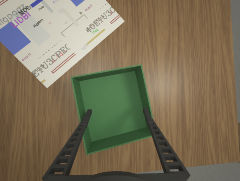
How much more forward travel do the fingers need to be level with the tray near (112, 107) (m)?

around 0.022 m

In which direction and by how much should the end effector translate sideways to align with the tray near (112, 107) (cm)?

1.0 cm left

